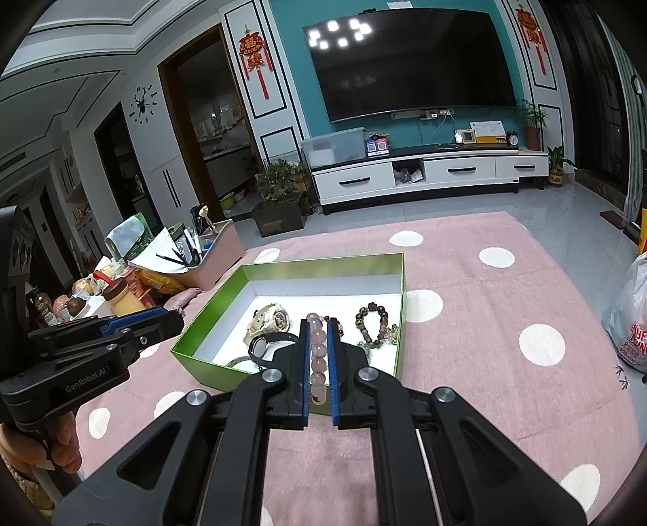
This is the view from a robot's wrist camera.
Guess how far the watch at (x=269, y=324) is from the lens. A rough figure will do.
Roughly 33 centimetres from the viewpoint.
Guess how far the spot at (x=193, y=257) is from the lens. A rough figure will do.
Roughly 54 centimetres from the viewpoint.
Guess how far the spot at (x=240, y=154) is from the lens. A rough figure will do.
Roughly 346 centimetres from the viewpoint.
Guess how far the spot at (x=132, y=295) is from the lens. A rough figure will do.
Roughly 39 centimetres from the viewpoint.
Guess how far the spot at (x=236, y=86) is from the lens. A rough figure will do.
Roughly 174 centimetres from the viewpoint.
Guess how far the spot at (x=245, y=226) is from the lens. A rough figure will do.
Roughly 235 centimetres from the viewpoint.
